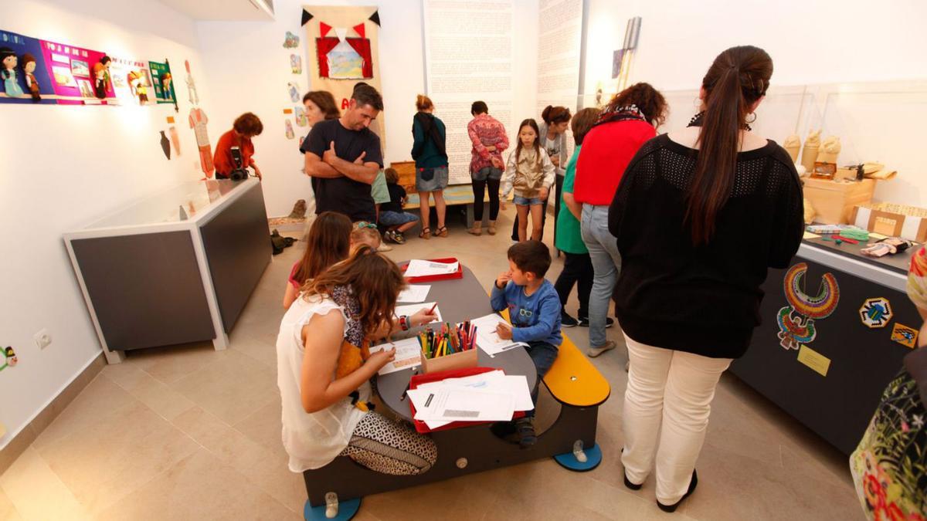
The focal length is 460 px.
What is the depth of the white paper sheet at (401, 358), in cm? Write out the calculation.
Edges: (370, 353), (420, 342)
Physical size: about 20.4 cm
Size in pixels = sqrt((420 - 370)^2 + (353 - 342)^2) = 51 px
Distance from the camera = focal length * physical size / size in pixels = 460 * 20.4 / 51 = 184.0 cm
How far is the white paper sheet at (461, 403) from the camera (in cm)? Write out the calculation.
Edges: (413, 405), (515, 403)
Physical size: about 34.0 cm
Size in pixels = sqrt((515 - 413)^2 + (405 - 403)^2) = 102 px
Distance from the camera = focal length * physical size / size in pixels = 460 * 34.0 / 102 = 153.3 cm
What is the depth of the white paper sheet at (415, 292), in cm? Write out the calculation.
Edges: (396, 302), (430, 285)
Physical size: about 19.9 cm
Size in pixels = sqrt((430 - 396)^2 + (302 - 285)^2) = 38 px
Distance from the camera = focal length * physical size / size in pixels = 460 * 19.9 / 38 = 240.9 cm
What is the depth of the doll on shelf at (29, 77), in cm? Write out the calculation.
Edges: (27, 52), (34, 101)
Physical size: about 26.9 cm
Size in pixels = sqrt((34 - 27)^2 + (101 - 52)^2) = 49 px
Distance from the camera = focal length * physical size / size in pixels = 460 * 26.9 / 49 = 252.5 cm
